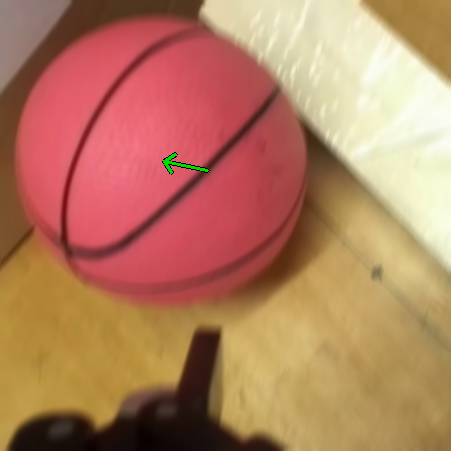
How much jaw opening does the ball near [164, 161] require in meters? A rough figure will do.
0.11
